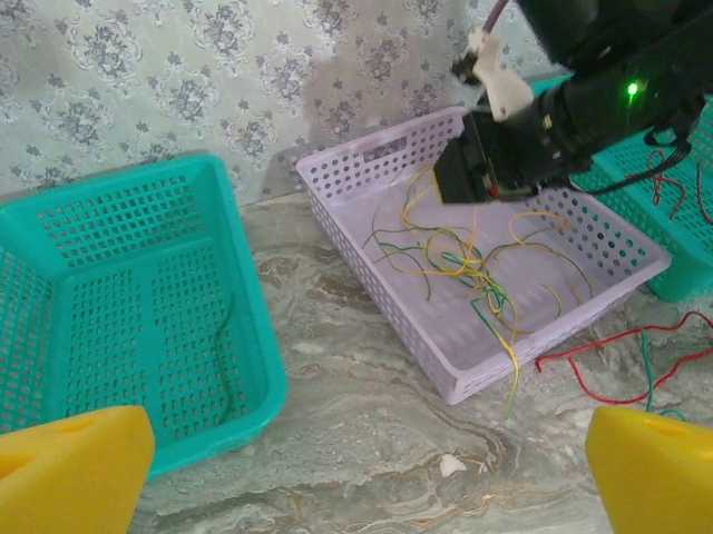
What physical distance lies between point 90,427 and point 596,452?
9.9cm

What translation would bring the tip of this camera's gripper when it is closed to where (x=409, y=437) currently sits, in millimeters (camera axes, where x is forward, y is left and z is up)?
(300, -41, -119)

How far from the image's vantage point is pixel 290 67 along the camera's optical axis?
0.498 meters

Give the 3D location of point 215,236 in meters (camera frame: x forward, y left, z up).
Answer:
(0.560, 0.188, 0.040)

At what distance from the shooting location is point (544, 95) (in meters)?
0.305

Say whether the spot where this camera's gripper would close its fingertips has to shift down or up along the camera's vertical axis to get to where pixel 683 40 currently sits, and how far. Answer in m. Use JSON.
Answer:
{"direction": "up", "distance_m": 0.148}

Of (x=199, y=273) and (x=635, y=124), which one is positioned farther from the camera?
(x=199, y=273)

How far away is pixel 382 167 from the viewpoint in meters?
0.597

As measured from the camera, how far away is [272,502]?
36.3 centimetres

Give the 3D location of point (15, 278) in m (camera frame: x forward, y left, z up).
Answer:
(0.454, 0.364, -0.012)

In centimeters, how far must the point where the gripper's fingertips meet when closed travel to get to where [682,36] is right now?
24.9

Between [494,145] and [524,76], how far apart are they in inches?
13.96

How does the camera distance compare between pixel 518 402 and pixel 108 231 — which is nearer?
pixel 518 402

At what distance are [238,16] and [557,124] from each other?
340 millimetres

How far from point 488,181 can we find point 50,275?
503 millimetres

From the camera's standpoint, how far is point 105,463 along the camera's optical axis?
79 mm

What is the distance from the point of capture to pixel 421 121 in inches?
22.88

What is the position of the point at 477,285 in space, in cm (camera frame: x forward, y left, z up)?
(49.5, -13.1, -2.0)

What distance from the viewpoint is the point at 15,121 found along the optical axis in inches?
17.52

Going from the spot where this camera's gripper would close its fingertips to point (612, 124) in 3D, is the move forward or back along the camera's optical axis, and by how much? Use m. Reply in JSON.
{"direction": "forward", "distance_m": 0.177}

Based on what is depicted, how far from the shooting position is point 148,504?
367 millimetres

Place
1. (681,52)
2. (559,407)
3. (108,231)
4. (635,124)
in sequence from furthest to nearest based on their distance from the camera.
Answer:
(108,231) > (559,407) > (635,124) > (681,52)

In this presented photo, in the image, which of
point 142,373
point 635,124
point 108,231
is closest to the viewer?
point 635,124

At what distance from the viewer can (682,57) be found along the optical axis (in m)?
0.219

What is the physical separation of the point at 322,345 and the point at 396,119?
0.326 meters

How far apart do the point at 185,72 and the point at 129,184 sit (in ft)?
0.463
